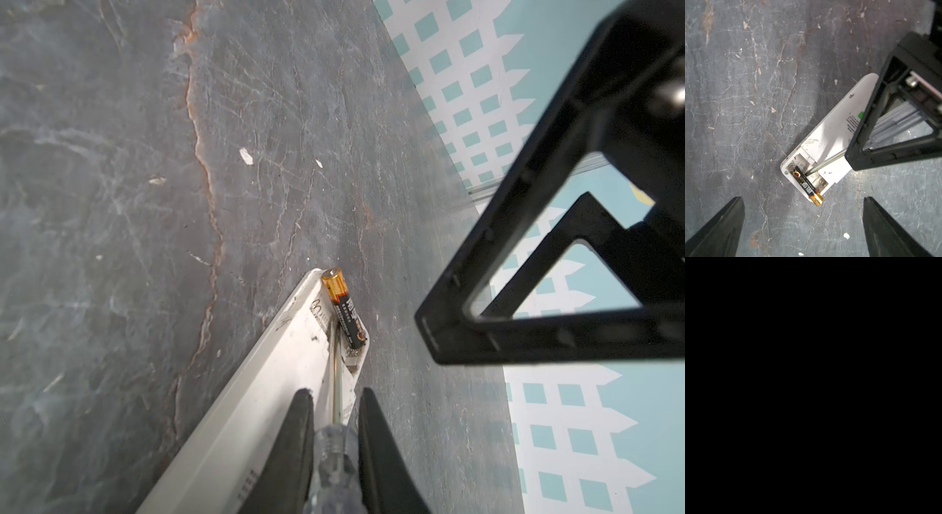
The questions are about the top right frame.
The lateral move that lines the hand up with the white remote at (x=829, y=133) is 30 millimeters to the right.
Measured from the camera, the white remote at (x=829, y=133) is 147 millimeters away.
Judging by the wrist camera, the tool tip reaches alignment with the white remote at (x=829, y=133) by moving up.
